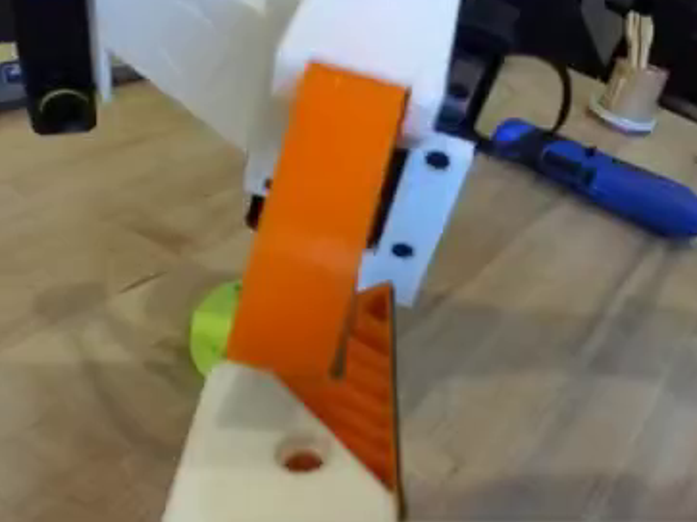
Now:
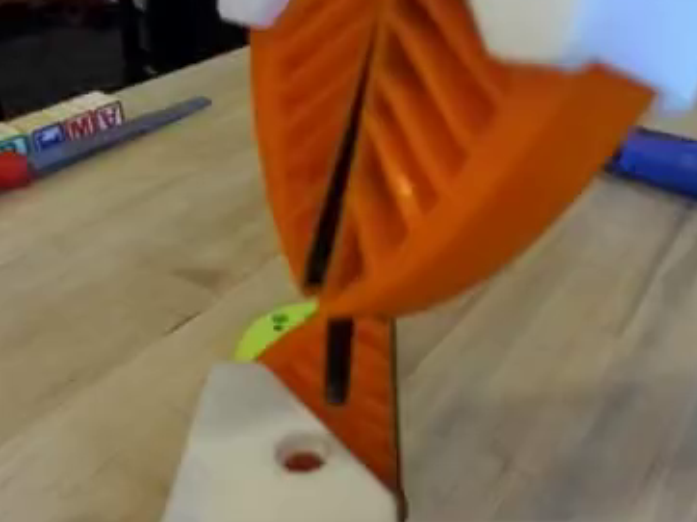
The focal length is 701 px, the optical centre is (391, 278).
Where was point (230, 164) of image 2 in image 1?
[204, 130]
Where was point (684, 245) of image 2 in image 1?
[643, 276]
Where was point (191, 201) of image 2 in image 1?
[161, 160]
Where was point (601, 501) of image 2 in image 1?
[546, 511]
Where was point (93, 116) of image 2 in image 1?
hidden
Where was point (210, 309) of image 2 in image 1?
[172, 272]
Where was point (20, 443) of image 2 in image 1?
out of view
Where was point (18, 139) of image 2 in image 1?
out of view
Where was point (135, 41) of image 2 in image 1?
out of view
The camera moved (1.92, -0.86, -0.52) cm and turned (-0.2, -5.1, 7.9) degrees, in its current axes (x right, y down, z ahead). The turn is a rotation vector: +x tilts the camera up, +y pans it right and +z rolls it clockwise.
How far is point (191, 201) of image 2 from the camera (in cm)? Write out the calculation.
Same point in image 1: (161, 160)
Lens distortion: small
With the camera's turn undone = (161, 160) rotated by (0.2, 5.1, -7.9) degrees = (214, 188)
Disparity in x = 214 - 191 = 23 px
Pixels from centre = 214 - 391 = -177 px
Depth = (focal length * move right - pixels from centre * move ahead) / disparity = (701 * 1.92 - (-177) * (-0.52)) / 23 = (1345.92 - 92.04) / 23 = 1253.88 / 23 = 54.5 cm
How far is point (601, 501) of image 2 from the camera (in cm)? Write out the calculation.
Same point in image 1: (546, 511)
Lens distortion: small
With the camera's turn undone = (546, 511) rotated by (0.2, 5.1, -7.9) degrees = (644, 486)
Disparity in x = 644 - 601 = 43 px
Pixels from centre = 644 - 391 = 253 px
Depth = (focal length * move right - pixels from centre * move ahead) / disparity = (701 * 1.92 - 253 * (-0.52)) / 43 = (1345.92 - (-131.56)) / 43 = 1477.48 / 43 = 34.4 cm
